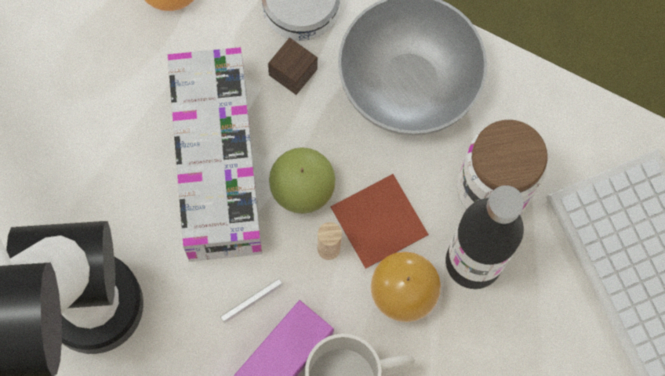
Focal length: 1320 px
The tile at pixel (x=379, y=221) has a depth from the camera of 1.38 m.
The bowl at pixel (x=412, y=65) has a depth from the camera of 1.42 m.
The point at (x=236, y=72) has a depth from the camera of 1.35 m.
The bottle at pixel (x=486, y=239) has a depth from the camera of 1.20 m.
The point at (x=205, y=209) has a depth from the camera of 1.31 m.
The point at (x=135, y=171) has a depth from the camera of 1.39 m.
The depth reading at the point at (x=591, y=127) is 1.41 m.
